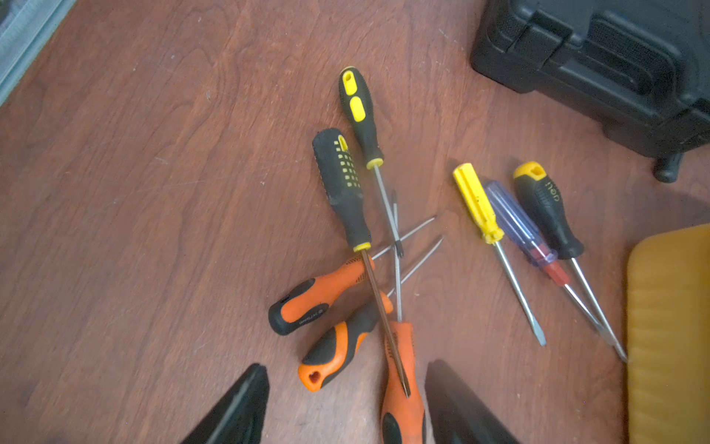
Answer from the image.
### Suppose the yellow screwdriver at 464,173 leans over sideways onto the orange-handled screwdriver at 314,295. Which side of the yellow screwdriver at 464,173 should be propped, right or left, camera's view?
Left.

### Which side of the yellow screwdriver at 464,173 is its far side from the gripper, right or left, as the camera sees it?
Right.

